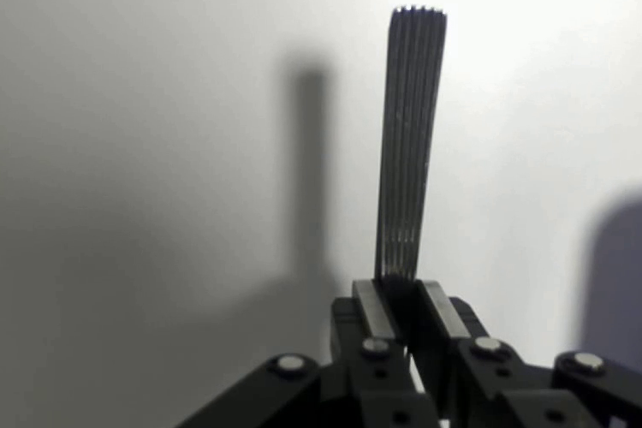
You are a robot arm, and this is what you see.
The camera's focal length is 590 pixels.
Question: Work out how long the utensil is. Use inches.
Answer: 2.7 in

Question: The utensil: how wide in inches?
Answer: 0.5 in

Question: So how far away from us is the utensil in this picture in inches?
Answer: 5.8 in

